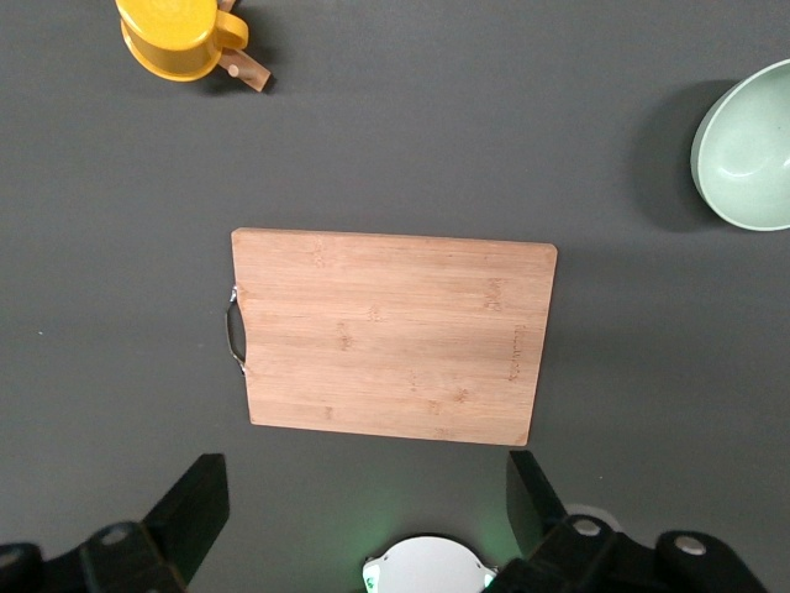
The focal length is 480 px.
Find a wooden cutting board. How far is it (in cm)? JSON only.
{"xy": [383, 334], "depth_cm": 51.9}
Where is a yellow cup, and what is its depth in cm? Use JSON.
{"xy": [177, 37], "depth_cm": 34.5}
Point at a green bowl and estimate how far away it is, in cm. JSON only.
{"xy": [742, 141], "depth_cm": 42.9}
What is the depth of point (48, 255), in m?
0.531
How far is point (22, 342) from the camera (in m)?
0.575
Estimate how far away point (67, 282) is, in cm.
54.1
